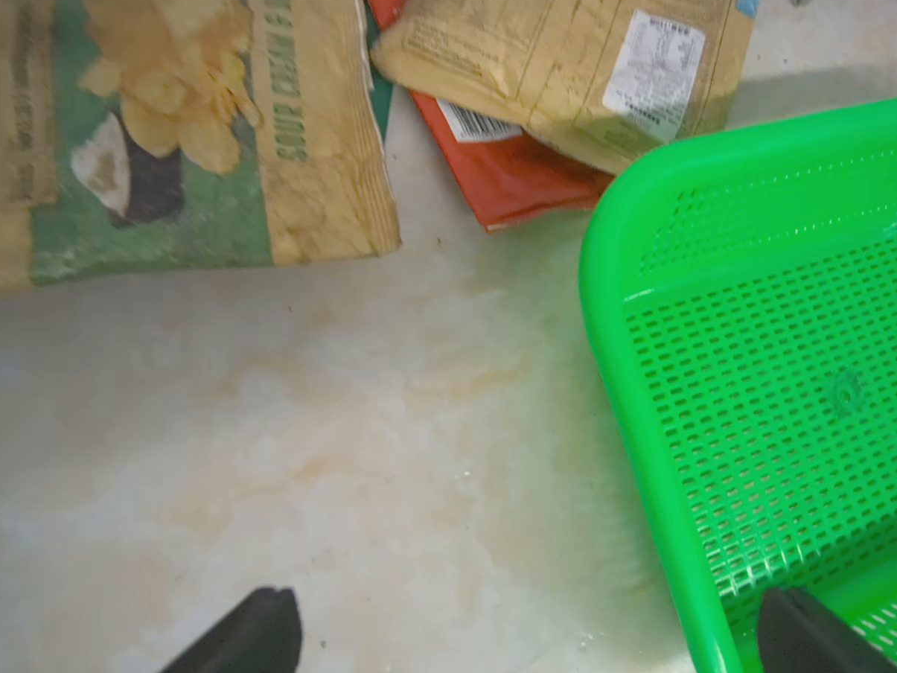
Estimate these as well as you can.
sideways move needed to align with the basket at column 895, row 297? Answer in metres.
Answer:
right: 0.261 metres
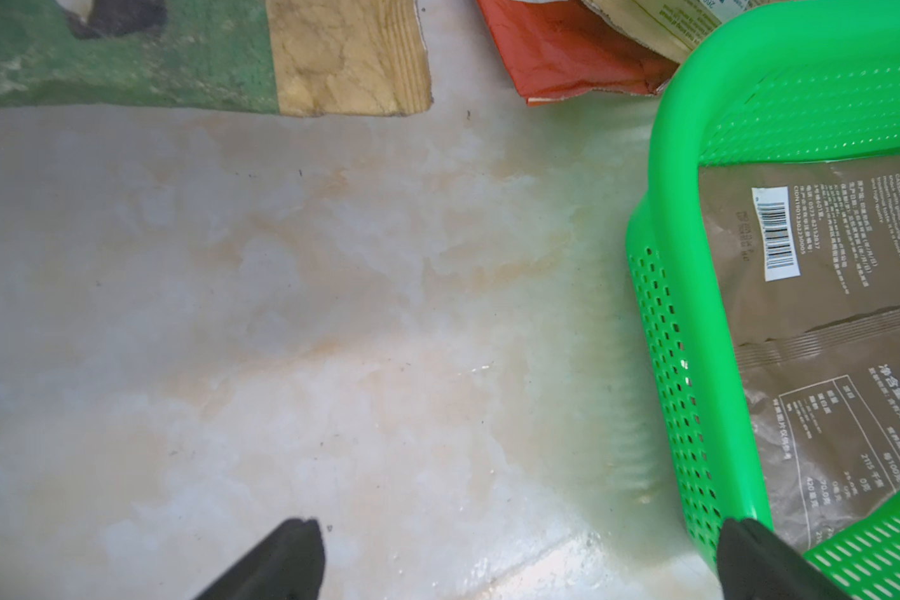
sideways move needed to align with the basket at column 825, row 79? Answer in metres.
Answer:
right: 0.131 metres
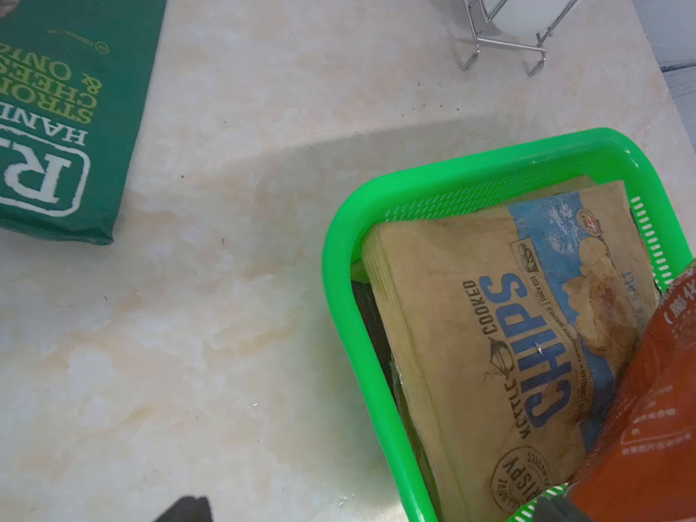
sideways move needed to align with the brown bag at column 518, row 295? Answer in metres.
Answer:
right: 0.118 metres
